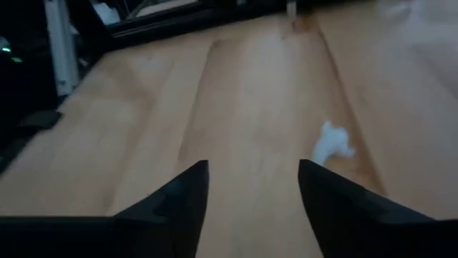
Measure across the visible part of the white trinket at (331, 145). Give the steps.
Actual size: about 2.5 cm
Opposite edges: (318, 140), (354, 154)
Size in pixels = sqrt((354 - 318)^2 + (154 - 140)^2) = 39 px
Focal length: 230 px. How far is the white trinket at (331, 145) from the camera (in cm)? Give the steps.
Depth = focal length * actual size / size in pixels = 230 * 2.5 / 39 = 14.7 cm
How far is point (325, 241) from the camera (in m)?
0.08
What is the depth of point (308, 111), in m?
0.19
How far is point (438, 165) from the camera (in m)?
0.13
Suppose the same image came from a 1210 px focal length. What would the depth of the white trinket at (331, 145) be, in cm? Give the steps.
Depth = focal length * actual size / size in pixels = 1210 * 2.5 / 39 = 77.6 cm
